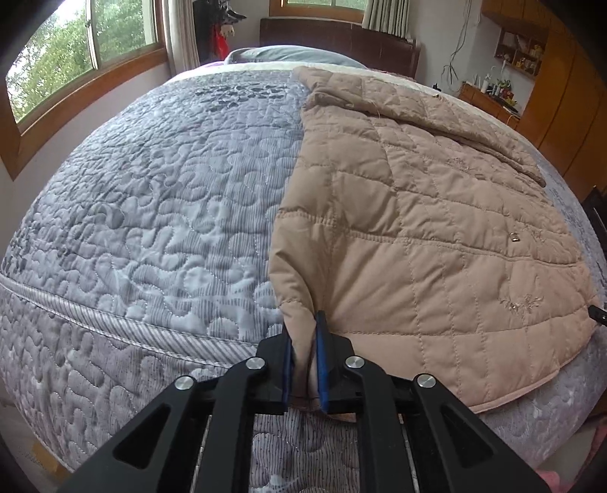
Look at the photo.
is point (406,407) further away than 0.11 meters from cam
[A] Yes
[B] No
B
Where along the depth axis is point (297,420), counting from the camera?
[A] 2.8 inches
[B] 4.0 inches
B
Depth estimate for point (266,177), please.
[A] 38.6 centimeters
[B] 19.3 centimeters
B
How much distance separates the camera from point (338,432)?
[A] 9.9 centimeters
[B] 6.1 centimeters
A
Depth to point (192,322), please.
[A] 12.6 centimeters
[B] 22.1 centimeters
A
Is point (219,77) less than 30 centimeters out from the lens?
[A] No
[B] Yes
A
